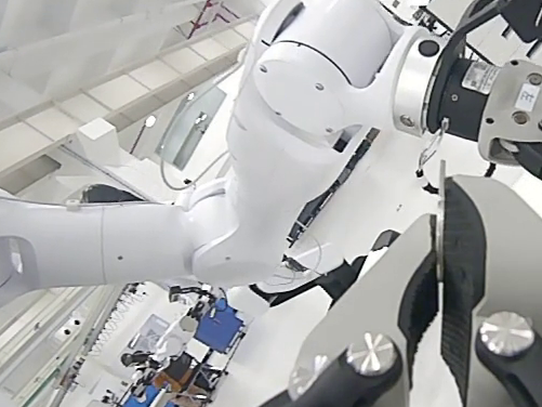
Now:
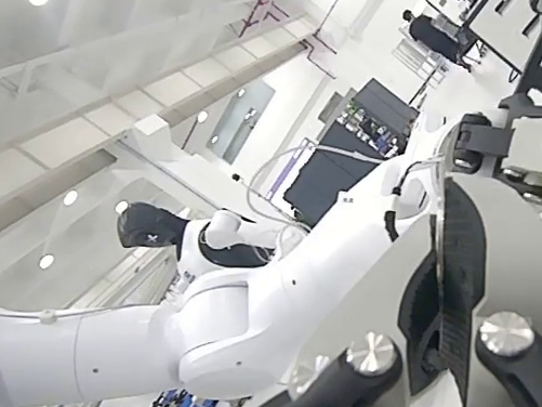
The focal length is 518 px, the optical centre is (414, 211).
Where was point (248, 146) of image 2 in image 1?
[199, 152]
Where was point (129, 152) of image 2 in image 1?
[74, 157]
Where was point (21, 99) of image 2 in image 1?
out of view
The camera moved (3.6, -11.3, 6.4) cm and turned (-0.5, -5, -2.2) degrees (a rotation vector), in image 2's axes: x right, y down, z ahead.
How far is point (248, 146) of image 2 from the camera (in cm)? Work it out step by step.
In image 1: (199, 152)
Lens distortion: small
Corrected for the turn = (199, 152) rotated by (0.5, 5, 2.2) degrees = (252, 142)
Parallax in x = 252 - 248 = 4 px, too small to triangulate
Depth ≈ 636.8 cm
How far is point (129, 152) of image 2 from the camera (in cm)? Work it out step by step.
In image 1: (74, 157)
Lens distortion: too large to triangulate
Depth ≈ 531.6 cm
